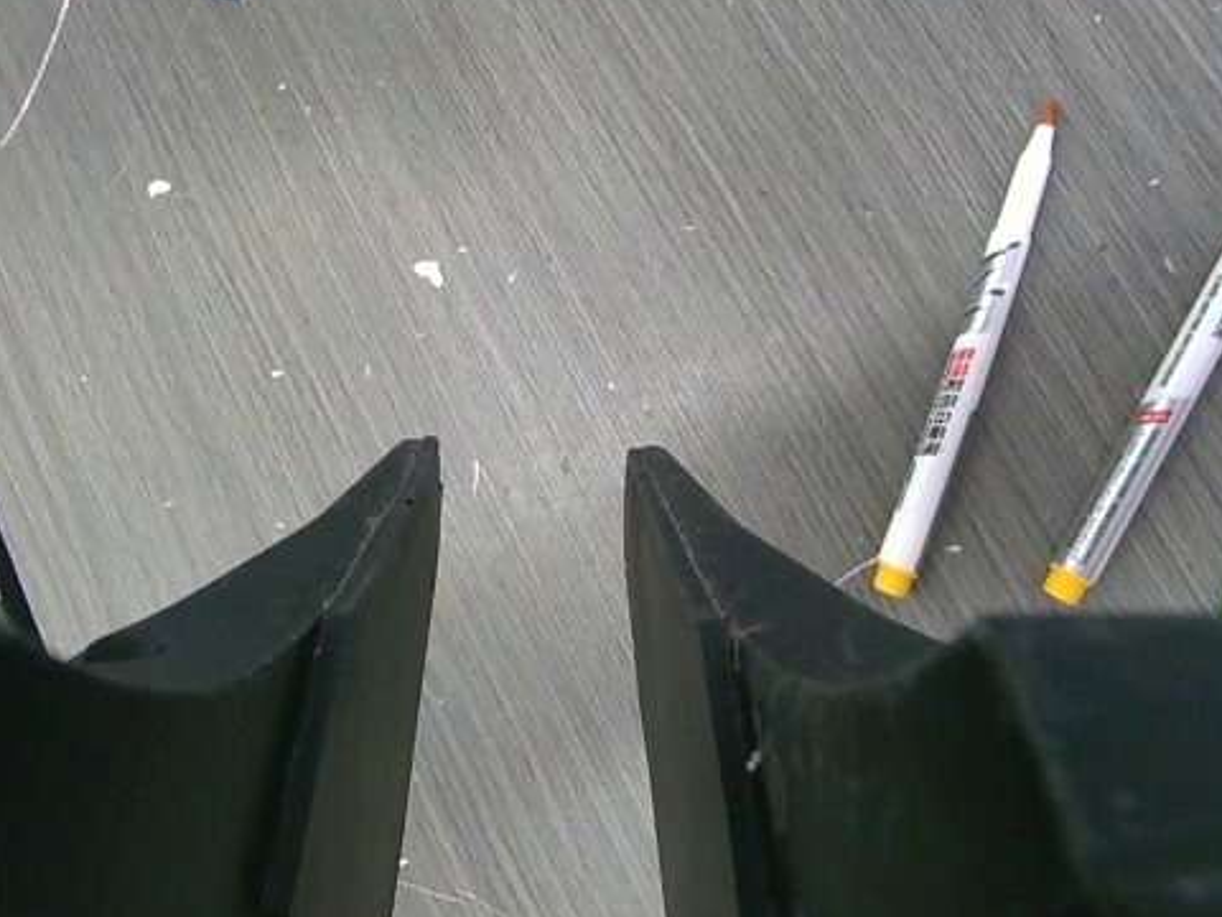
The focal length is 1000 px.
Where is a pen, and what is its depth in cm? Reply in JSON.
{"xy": [973, 352], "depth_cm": 25.7}
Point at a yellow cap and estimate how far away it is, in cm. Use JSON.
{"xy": [1062, 587], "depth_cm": 25.0}
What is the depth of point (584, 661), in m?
0.295
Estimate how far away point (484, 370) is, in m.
0.307
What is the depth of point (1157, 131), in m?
0.254
